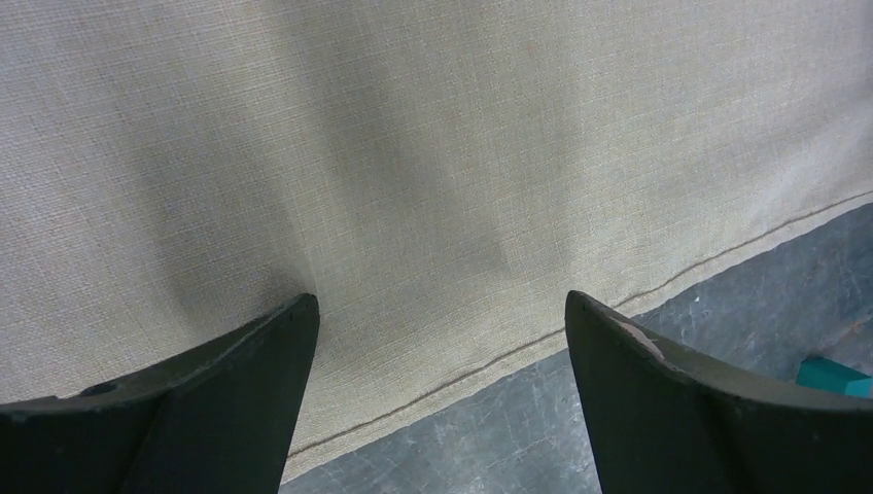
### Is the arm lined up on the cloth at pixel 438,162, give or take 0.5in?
no

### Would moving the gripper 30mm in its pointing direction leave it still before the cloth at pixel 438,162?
yes

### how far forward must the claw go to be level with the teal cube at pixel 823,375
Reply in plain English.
The forward distance from the fingertips along the approach axis to the teal cube at pixel 823,375 is 3.0cm.

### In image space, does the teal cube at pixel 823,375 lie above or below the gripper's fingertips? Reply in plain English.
In the image, the teal cube at pixel 823,375 is below the gripper's fingertips.

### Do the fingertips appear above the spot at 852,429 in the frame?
Yes.

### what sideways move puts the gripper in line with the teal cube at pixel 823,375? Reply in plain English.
Relative to the jaws, the side-to-side position of the teal cube at pixel 823,375 is 23.6cm right.

